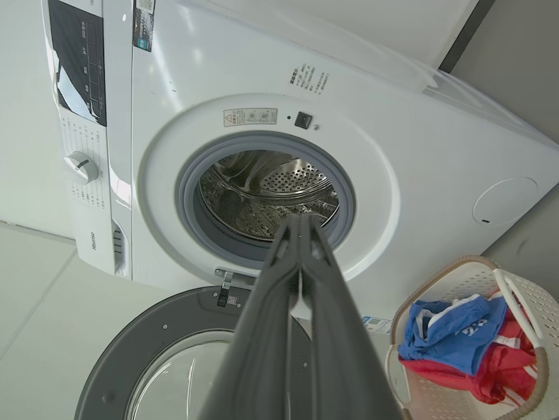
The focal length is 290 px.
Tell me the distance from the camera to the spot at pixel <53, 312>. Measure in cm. Roughly 108 cm.
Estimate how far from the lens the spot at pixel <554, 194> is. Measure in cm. About 48 cm from the camera.
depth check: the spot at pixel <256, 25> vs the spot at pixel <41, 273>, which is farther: the spot at pixel <41, 273>
